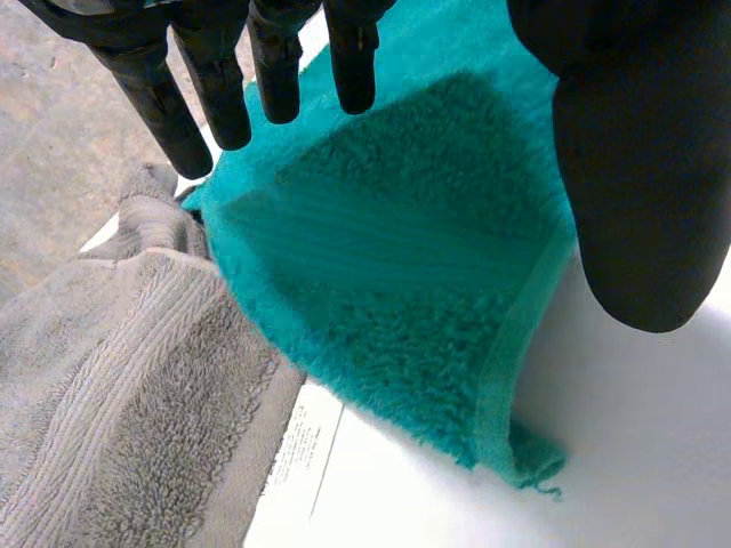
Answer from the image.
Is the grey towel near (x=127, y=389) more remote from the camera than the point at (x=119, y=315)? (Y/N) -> N.
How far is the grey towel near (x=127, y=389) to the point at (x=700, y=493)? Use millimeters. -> 201 millimeters.
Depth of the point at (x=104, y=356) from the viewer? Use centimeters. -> 20.9 centimeters.
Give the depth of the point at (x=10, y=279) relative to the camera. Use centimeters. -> 55.6 centimeters.
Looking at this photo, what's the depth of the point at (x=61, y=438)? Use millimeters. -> 187 millimeters.
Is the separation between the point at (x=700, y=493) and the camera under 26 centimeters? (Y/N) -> Y.
